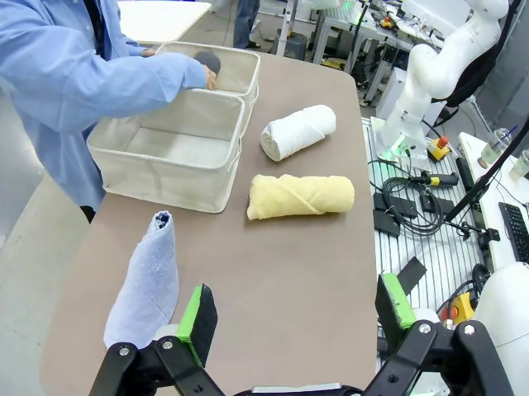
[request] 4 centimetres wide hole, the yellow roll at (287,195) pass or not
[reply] No
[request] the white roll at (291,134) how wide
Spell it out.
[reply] Eight centimetres
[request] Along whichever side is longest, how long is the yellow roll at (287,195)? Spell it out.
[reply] Twenty-two centimetres
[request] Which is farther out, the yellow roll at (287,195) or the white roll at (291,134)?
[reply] The white roll
